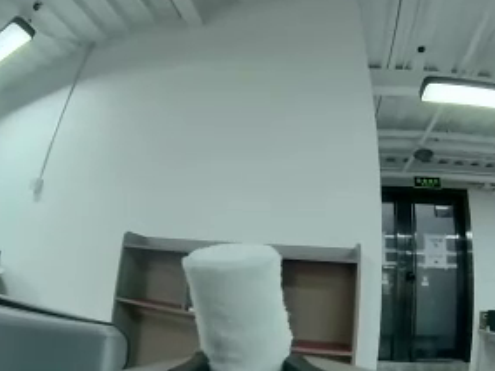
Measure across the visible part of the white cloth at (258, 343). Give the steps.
Actual span ≈ 3.4 cm
Opposite edges: (206, 353), (290, 337)
Span in pixels = √((290 - 206)² + (353 - 337)²) = 86 px
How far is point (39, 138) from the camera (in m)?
1.584
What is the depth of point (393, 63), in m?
1.752
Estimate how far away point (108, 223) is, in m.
1.194
